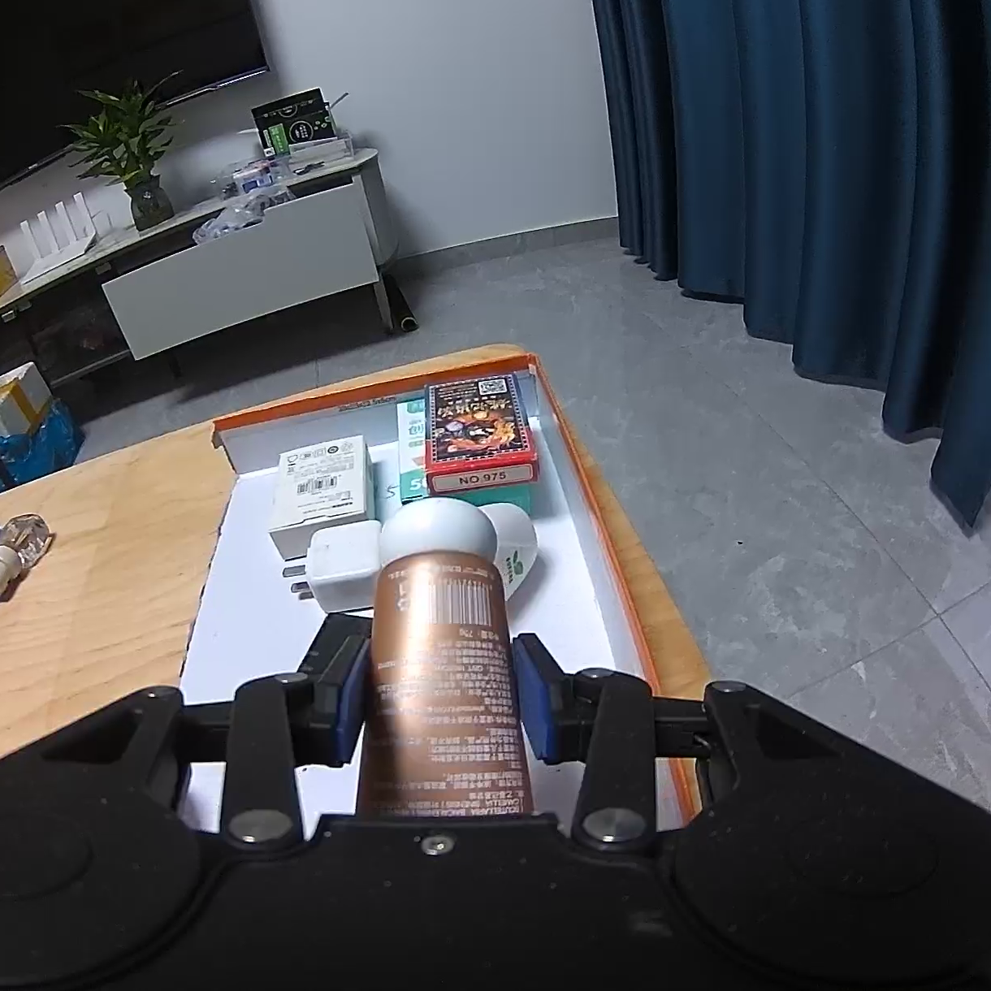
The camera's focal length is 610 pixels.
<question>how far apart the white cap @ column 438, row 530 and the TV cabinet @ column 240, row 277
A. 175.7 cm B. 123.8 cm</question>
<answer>B</answer>
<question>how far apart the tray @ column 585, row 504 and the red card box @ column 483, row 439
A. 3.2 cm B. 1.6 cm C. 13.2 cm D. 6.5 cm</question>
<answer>D</answer>
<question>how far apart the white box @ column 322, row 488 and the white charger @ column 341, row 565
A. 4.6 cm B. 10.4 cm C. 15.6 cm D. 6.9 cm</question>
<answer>D</answer>
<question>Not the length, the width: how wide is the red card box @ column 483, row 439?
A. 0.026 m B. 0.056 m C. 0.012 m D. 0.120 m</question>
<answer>B</answer>
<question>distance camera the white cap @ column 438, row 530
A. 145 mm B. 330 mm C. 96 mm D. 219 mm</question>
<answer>A</answer>
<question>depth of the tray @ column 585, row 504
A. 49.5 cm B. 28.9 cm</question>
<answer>B</answer>
